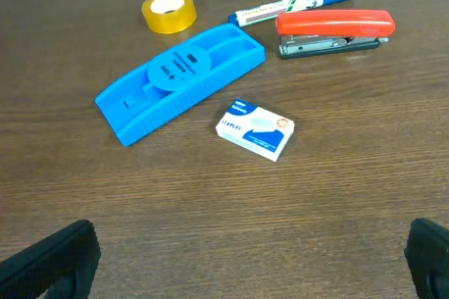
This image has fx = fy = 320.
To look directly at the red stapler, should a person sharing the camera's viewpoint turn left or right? right
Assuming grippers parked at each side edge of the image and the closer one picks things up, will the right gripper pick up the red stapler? yes
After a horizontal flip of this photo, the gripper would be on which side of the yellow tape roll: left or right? left
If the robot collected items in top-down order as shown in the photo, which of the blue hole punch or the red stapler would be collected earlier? the red stapler
